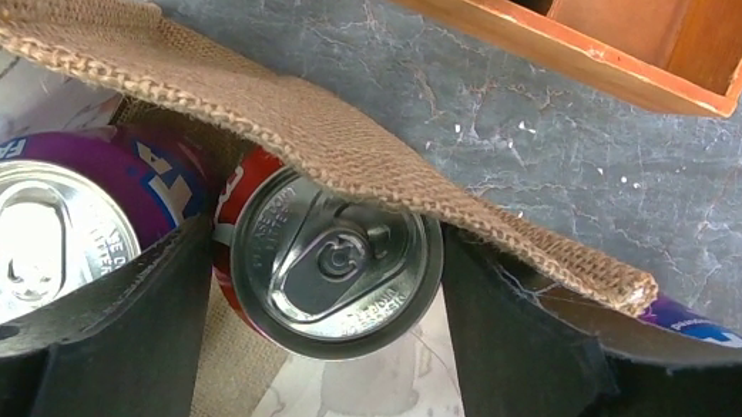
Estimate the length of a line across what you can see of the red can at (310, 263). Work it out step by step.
Physical size ≈ 5.8 cm
Edges: (215, 225), (424, 310)
Size in the image = √((424 − 215)² + (310 − 225)²) = 226 px
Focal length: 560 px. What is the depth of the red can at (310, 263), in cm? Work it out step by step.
Depth = focal length × physical size / size in the image = 560 × 5.8 / 226 = 14.4 cm
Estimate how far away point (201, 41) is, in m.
0.23
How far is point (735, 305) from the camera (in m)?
0.29
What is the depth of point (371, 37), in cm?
24.5
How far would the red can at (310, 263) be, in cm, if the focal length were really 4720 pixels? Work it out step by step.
Depth = focal length × physical size / size in the image = 4720 × 5.8 / 226 = 121.1 cm
